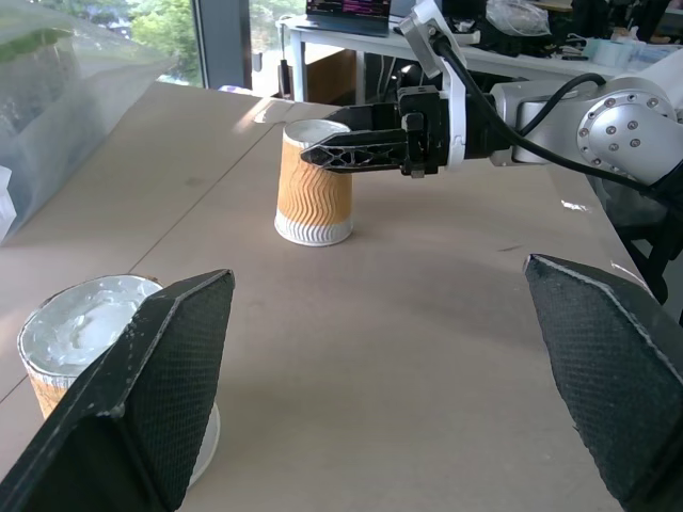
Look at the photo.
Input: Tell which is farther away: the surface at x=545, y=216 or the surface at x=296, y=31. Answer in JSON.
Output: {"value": "surface at x=296, y=31"}
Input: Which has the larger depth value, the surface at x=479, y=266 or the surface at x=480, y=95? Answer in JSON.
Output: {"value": "surface at x=479, y=266"}
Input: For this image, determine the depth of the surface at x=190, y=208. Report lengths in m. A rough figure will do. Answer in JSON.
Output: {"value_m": 0.39}
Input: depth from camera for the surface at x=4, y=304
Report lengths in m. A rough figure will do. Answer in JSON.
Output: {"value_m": 0.28}
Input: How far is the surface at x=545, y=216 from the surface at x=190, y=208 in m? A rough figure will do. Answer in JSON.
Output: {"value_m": 0.35}
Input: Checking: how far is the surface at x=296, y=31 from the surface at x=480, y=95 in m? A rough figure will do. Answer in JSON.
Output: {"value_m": 1.07}
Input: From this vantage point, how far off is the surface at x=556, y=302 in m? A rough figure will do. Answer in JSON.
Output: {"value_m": 0.09}
